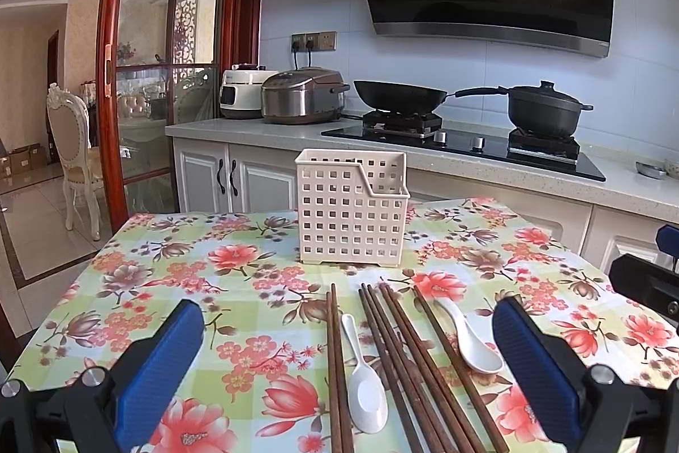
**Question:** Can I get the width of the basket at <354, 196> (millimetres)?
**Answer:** I'd estimate 141 millimetres.

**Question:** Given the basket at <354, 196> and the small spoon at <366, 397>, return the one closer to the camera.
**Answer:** The small spoon is closest.

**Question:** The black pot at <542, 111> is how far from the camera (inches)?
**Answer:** Looks like 32.3 inches.

